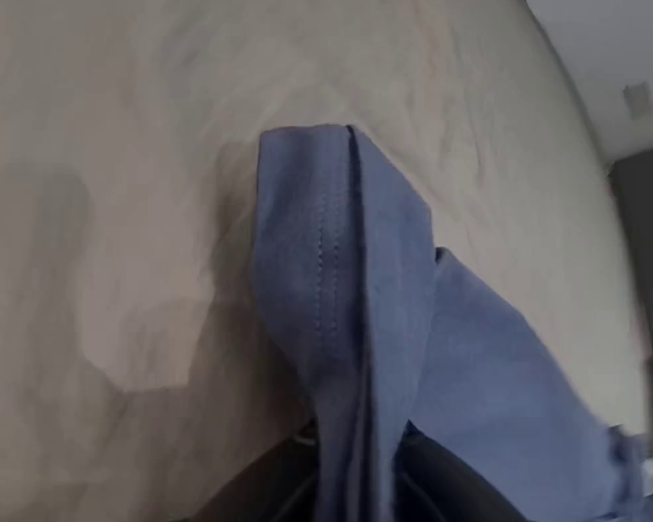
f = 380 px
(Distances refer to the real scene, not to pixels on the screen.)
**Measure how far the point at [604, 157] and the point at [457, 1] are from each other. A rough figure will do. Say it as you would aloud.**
one hundred forty-two centimetres

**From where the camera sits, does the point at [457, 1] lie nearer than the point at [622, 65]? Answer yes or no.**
yes

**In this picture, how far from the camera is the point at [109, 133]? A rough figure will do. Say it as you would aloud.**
ten centimetres

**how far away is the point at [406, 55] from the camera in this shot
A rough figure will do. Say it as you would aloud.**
twenty-five centimetres

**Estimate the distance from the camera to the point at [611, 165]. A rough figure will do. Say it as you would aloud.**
one hundred twenty-six centimetres

